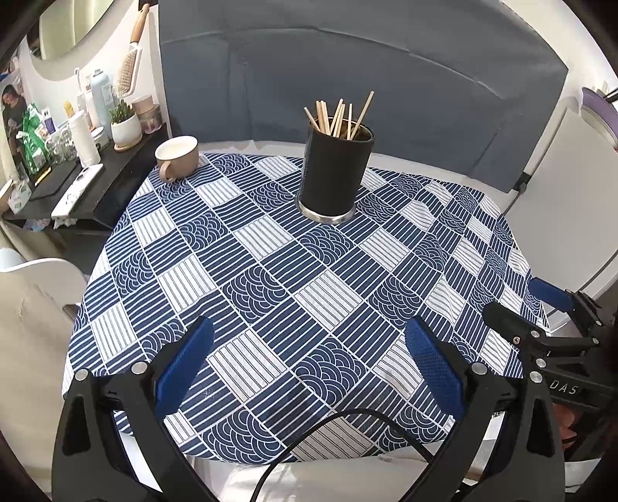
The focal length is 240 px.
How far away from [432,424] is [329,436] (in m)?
0.149

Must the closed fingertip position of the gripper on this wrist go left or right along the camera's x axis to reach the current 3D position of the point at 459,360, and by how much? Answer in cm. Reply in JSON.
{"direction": "right", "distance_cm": 5.8}

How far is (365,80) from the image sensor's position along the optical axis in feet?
1.436

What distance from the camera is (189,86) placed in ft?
1.409

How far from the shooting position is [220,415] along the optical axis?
0.221 m

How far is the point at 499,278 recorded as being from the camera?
404mm

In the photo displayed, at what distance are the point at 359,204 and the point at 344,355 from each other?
305 mm

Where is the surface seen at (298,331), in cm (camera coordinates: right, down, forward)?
(-1.3, 10.6, 30.4)

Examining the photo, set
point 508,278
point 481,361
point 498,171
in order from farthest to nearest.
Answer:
point 498,171, point 508,278, point 481,361

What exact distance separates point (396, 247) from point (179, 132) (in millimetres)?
622

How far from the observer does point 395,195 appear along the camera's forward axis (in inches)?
20.31

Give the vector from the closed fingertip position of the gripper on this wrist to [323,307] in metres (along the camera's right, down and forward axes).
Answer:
(0.021, 0.044, 0.199)

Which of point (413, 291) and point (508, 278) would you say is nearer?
point (413, 291)

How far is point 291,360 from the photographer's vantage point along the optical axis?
0.278 m

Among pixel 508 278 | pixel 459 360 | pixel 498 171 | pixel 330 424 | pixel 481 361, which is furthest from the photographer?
pixel 498 171

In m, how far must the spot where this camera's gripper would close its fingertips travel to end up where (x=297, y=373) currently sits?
0.182

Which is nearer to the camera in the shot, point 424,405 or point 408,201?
point 424,405

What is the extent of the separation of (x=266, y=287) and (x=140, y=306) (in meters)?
0.200

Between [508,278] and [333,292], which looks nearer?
[333,292]

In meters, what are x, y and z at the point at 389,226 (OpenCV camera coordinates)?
(0.161, -0.049, 0.448)

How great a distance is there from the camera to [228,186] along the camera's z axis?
18.14 inches

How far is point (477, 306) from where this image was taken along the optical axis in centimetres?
35.9

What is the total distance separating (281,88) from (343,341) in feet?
1.768

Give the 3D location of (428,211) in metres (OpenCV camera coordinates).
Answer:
(0.278, -0.092, 0.495)

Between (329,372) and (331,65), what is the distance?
1.932 ft

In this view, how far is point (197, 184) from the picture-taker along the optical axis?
0.451 meters

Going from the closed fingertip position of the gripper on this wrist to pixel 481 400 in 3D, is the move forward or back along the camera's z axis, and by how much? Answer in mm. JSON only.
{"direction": "back", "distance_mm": 82}
